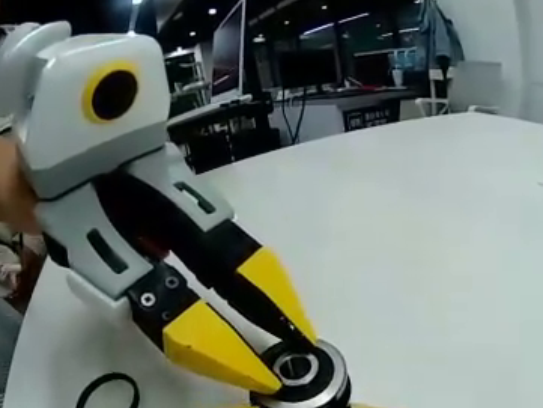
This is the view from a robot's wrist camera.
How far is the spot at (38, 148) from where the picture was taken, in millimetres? Roughly 88 mm.
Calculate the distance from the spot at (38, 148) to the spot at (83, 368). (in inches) Estimated: 5.9 in.
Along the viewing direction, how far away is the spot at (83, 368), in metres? Estimated at 0.162 m.
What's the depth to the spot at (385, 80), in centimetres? 264.6 cm.
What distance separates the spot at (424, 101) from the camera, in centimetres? It's 201.4 cm away.
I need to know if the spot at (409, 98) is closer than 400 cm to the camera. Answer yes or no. yes
